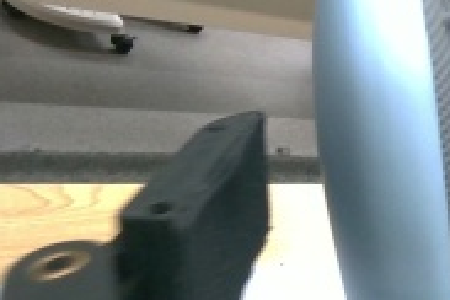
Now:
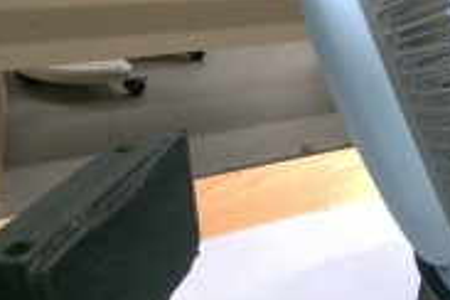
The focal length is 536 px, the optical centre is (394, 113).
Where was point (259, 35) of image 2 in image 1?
[261, 24]
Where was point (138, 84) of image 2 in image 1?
[126, 43]
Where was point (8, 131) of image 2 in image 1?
out of view
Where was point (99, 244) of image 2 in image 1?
on the gripper
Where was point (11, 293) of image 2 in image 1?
on the gripper
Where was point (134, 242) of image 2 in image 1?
on the gripper
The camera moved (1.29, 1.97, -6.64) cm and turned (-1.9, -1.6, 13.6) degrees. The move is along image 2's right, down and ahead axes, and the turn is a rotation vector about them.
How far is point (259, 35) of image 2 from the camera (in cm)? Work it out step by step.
Same point in image 1: (261, 24)
Lens distortion: small
Without the rotation = (261, 24) rotated by (1.9, 1.6, -13.6) degrees = (257, 39)
Disparity in y = 39 - 35 = 4 px, too small to triangulate
Depth by eye ~ 142.9 cm
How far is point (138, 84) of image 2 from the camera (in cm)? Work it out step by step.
Same point in image 1: (126, 43)
Lens distortion: small
Without the rotation = (126, 43) rotated by (1.9, 1.6, -13.6) degrees = (133, 89)
Disparity in x = 133 - 138 = -5 px, too small to triangulate
Depth by eye ~ 177.5 cm
